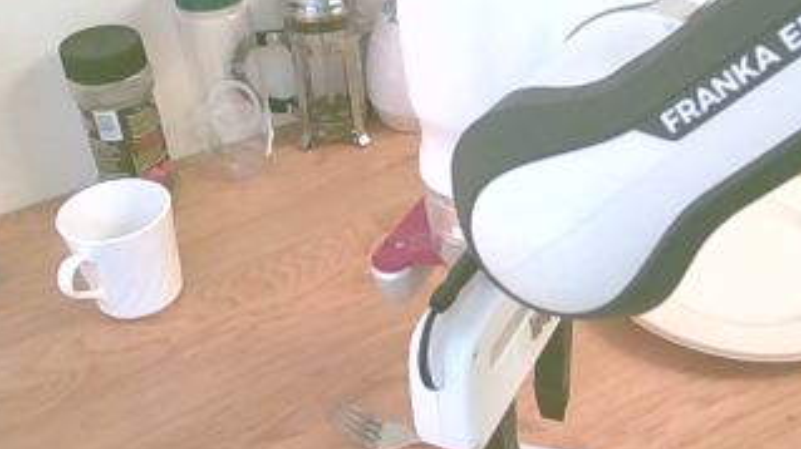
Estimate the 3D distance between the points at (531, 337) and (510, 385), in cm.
3.1
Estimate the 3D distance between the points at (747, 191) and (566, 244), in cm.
6.6
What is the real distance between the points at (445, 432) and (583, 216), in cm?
19.7
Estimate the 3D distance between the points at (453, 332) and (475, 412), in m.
0.045
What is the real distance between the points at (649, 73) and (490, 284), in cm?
20.8
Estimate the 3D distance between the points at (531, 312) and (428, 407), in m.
0.083
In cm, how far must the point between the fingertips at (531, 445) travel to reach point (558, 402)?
3.6
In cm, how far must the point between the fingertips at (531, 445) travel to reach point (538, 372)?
4.7
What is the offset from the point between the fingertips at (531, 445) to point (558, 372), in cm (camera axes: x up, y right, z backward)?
4.7, 1.8, -0.2
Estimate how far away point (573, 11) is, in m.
0.429
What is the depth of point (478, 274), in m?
0.505
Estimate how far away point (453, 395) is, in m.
0.486
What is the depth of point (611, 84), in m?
0.336
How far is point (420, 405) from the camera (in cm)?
49.9
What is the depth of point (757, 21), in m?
0.299
